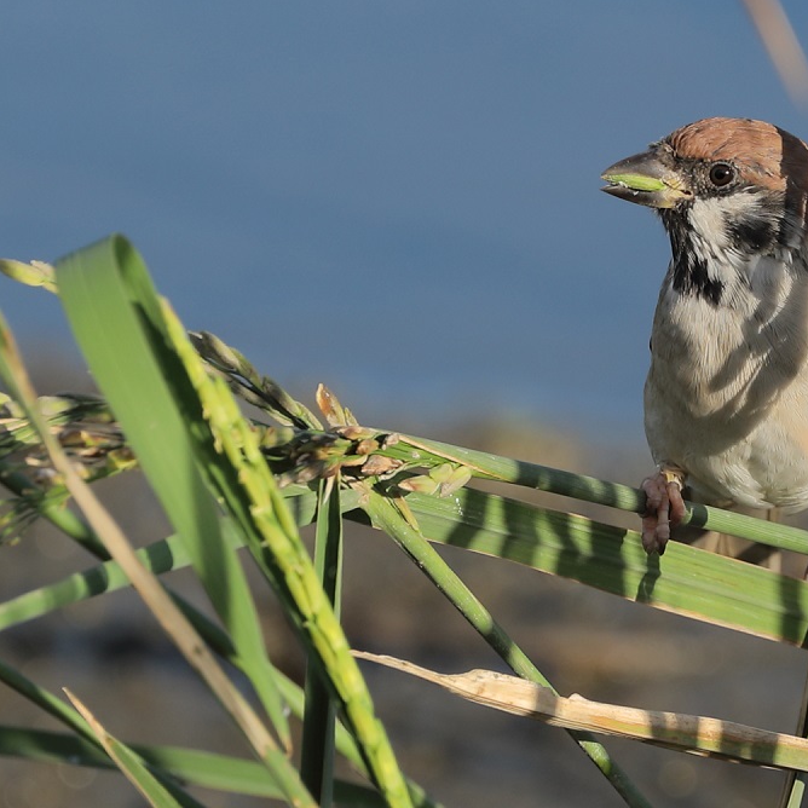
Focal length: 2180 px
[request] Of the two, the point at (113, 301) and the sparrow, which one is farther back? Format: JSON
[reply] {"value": "sparrow"}
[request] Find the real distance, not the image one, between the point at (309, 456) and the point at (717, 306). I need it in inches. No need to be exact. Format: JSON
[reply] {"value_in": 6}
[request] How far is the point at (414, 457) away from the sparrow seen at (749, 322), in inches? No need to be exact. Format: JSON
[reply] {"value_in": 5}
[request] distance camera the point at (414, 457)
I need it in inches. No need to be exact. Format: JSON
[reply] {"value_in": 10}
